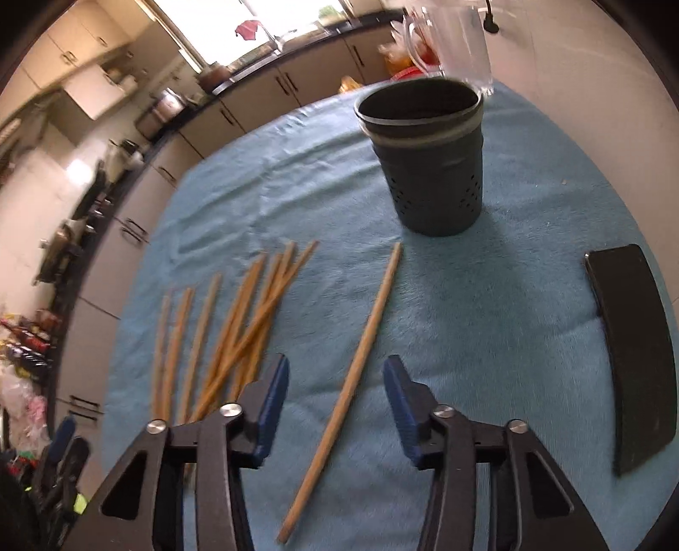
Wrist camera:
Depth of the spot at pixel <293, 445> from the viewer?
157 mm or so.
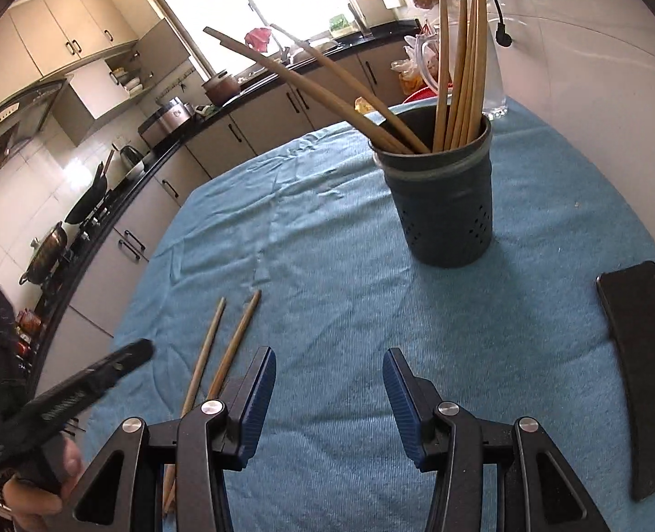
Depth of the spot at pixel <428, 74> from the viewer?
330 mm or so.
